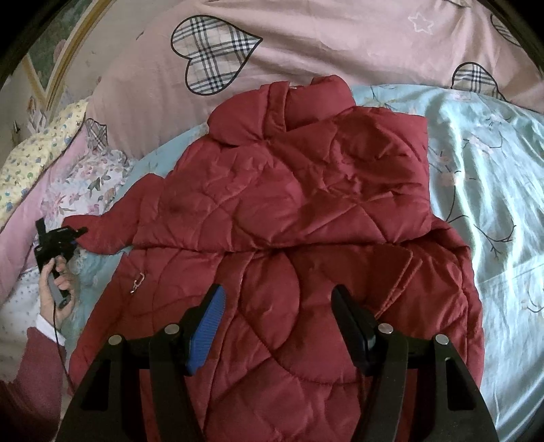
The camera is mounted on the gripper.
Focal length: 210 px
The depth of point (367, 101) is 29.9 cm.
Comparing how far point (291, 99) and point (321, 162) are from the camera, the nearer is point (321, 162).
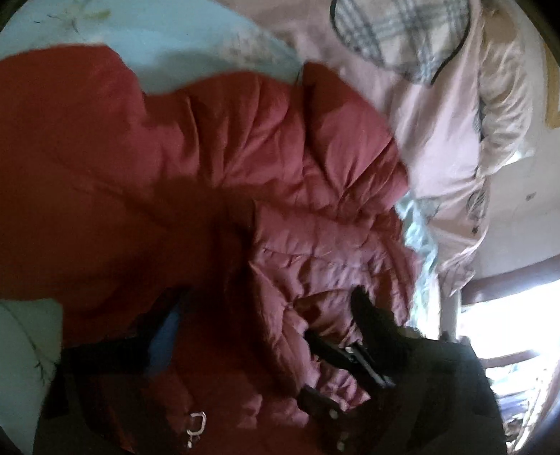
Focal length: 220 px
The depth of point (255, 109) is 15.1 cm.
Comparing how far point (451, 275) and point (419, 84) are from the camera, the nearer is point (419, 84).
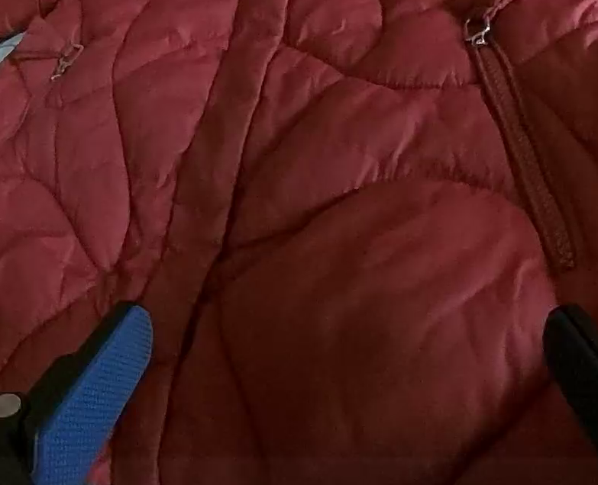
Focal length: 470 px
The depth of point (583, 338) is 8.6 cm.
Comparing how far point (181, 281) and point (548, 158) are from the camera, the nearer is point (548, 158).
